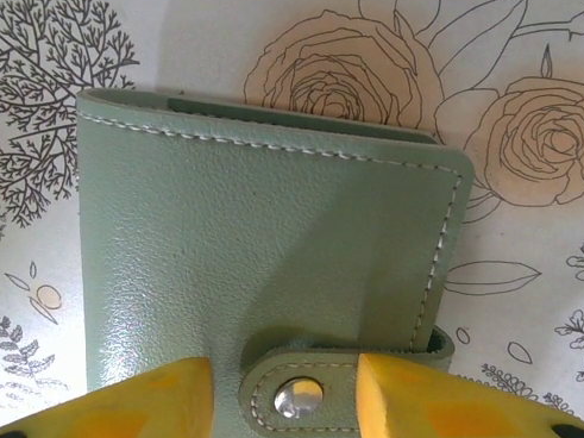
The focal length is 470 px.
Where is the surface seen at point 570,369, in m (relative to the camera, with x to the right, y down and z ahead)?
(0.063, 0.034, 0.108)

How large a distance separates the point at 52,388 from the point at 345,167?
11.3 cm

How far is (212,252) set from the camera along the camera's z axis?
0.284 feet

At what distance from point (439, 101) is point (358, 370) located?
0.055 metres

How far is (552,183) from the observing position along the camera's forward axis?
9.5cm

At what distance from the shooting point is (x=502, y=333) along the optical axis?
0.353 ft

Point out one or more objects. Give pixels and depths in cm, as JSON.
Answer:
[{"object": "holder", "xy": [252, 237], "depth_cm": 8.5}]

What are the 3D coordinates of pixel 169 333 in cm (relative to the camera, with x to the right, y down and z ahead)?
(-2.5, 2.3, 9.3)

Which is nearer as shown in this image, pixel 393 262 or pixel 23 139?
pixel 393 262

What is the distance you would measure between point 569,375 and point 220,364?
0.261 ft

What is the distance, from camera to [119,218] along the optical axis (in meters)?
0.086

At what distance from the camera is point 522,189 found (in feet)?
0.315

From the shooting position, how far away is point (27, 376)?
5.33 inches

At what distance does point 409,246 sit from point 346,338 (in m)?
0.022

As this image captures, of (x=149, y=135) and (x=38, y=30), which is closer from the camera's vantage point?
(x=149, y=135)

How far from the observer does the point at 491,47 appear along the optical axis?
8.8 cm

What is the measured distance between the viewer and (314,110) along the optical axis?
9.7cm
